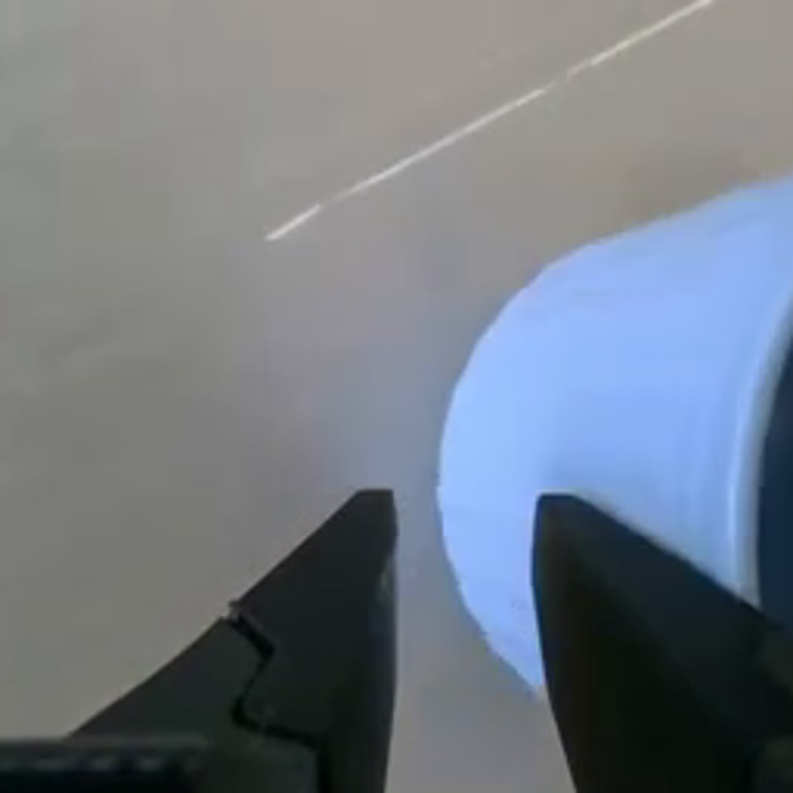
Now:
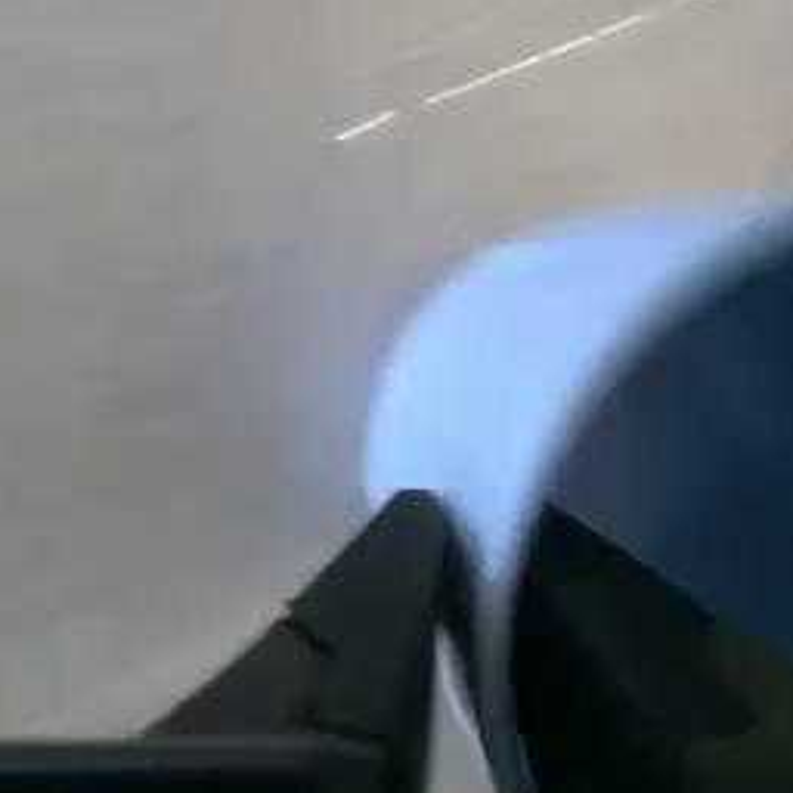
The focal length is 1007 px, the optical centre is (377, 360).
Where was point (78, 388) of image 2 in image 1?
[215, 467]
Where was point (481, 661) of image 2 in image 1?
on the gripper
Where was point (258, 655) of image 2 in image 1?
on the gripper
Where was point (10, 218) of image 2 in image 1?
[129, 305]
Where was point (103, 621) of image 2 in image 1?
hidden
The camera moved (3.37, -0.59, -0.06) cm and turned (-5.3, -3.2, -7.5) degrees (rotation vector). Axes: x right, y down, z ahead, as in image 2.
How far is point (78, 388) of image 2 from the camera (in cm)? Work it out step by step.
Match in image 1: (215, 467)
Lens distortion: small
Corrected for the turn = (215, 467) rotated by (5.3, 3.2, 7.5) degrees = (266, 355)
Parallax in x = 266 - 78 = 188 px
Pixels from centre = 266 - 377 = -111 px
Depth = (focal length * move right - pixels from centre * move ahead) / parallax = (1007 * 3.37 - (-111) * (-0.06)) / 188 = (3393.59 - 6.66) / 188 = 3386.93 / 188 = 18.0 cm
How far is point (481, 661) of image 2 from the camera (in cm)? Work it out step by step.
Match in image 1: it moves with the camera, so can't triangulate
Depth by eye ≈ 8.9 cm
